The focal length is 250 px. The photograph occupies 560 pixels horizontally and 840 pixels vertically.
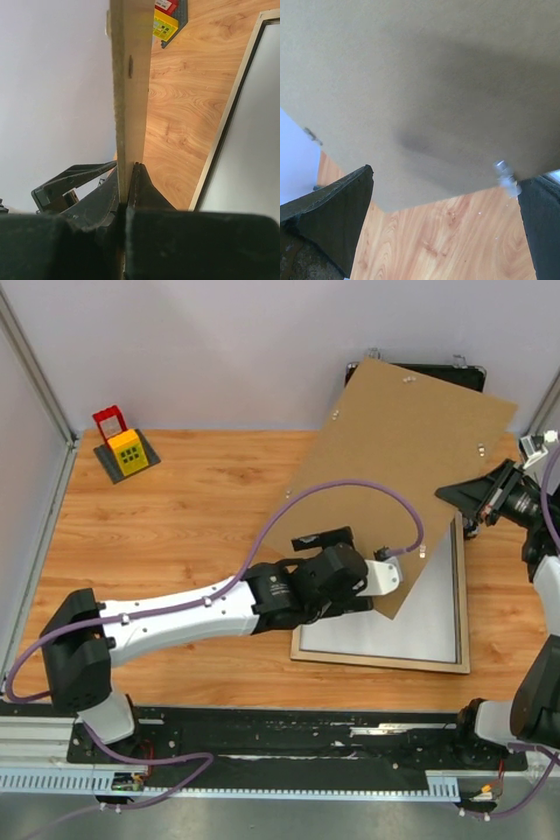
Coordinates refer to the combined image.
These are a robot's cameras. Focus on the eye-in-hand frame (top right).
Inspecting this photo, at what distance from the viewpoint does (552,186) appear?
10.4 centimetres

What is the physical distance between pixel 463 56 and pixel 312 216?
0.085 m

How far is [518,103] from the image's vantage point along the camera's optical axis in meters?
0.108

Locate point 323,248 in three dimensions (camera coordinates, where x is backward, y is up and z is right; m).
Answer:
(-0.092, -0.038, -0.034)

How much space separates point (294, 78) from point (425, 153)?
12.4 cm

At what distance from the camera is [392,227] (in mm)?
508

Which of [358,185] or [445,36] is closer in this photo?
[445,36]

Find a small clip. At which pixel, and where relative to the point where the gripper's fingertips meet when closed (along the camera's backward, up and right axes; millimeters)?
(506,175), offset (11, -1, 34)

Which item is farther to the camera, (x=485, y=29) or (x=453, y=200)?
(x=453, y=200)

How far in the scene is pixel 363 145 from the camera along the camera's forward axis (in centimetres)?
21.4

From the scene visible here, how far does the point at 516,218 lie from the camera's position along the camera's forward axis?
30.8 cm

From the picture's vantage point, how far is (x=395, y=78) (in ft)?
0.474

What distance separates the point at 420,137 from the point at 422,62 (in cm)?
5.3

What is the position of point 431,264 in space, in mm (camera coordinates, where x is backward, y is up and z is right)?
(-439, -219, 21)

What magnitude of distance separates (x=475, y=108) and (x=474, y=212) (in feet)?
0.870

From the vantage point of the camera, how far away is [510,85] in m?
0.105

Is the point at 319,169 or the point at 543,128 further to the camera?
the point at 319,169

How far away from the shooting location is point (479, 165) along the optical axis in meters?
0.147
